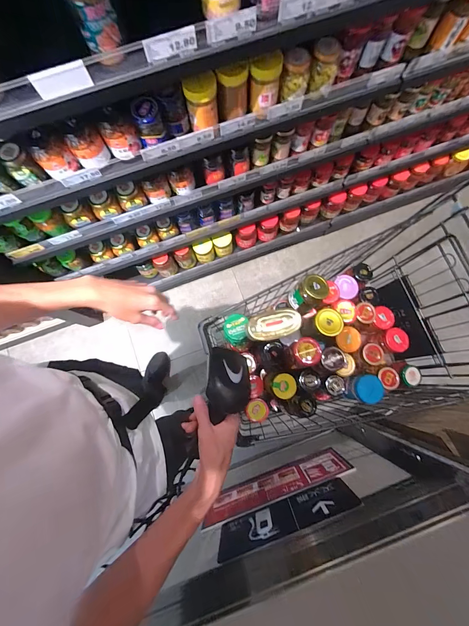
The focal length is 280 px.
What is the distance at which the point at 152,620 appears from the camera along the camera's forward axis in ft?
1.480

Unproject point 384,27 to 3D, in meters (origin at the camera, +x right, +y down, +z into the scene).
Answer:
(0.321, -0.610, 0.596)

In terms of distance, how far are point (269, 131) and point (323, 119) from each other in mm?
167

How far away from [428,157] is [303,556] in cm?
138.7

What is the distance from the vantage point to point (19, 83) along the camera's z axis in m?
0.456

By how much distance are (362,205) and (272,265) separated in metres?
0.504

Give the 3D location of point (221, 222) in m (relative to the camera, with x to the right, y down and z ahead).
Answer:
(-0.050, -0.357, 1.098)

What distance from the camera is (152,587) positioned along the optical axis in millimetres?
310

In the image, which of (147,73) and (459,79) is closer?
(147,73)

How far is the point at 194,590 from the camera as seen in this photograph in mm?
482

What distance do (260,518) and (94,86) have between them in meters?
0.922

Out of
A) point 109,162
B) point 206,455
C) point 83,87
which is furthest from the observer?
point 109,162

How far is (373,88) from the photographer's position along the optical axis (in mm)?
703

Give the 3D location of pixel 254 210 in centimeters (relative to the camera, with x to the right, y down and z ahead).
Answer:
(8.0, -40.4, 109.6)

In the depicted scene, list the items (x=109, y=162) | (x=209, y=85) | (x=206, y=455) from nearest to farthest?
1. (x=206, y=455)
2. (x=209, y=85)
3. (x=109, y=162)

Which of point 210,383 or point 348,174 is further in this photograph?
point 348,174

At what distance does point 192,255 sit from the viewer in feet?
3.976

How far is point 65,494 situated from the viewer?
10.16 inches

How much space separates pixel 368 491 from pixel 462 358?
0.377 m

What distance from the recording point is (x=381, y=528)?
45.0 centimetres

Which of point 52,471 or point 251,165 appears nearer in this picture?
point 52,471

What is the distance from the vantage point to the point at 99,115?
583mm

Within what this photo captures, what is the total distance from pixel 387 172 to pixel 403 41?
553mm
